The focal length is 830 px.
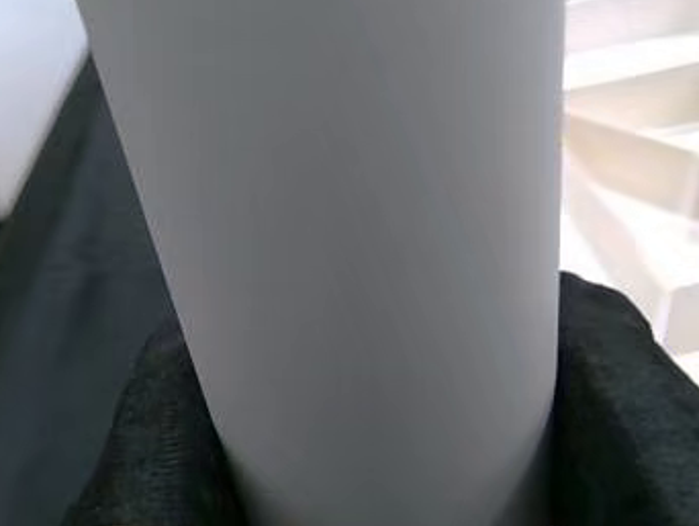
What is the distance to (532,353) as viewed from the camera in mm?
68

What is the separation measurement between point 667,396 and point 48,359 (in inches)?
13.91

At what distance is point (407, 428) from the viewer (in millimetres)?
64

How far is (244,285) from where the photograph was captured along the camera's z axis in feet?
0.20

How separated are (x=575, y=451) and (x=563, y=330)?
12mm

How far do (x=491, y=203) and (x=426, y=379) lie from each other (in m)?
0.01

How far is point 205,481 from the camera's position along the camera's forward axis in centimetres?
6.7

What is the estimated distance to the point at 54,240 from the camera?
468 mm

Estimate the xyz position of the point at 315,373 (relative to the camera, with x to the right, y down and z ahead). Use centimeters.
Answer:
(-0.3, 0.8, 6.2)

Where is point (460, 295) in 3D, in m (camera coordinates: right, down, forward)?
(0.008, 0.002, 0.061)

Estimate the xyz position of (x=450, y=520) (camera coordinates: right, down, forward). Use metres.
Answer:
(0.009, 0.022, 0.070)

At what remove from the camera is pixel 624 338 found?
0.252 ft

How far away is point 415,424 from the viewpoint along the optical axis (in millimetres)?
64

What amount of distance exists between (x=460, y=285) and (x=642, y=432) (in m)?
0.02

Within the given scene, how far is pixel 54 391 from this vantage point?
14.18 inches

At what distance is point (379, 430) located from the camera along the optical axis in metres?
0.06

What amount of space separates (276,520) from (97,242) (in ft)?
1.38
